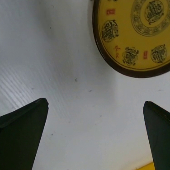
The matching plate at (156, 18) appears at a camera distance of 188 mm.
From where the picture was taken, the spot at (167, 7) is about 183 mm away.
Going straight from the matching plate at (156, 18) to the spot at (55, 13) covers 108 mm.
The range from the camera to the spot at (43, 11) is 164 mm.
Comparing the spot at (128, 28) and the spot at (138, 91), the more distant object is the spot at (138, 91).
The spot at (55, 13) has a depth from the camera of 167 mm.
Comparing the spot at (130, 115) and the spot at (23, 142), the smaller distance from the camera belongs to the spot at (23, 142).
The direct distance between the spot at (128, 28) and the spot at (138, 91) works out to 97 mm.
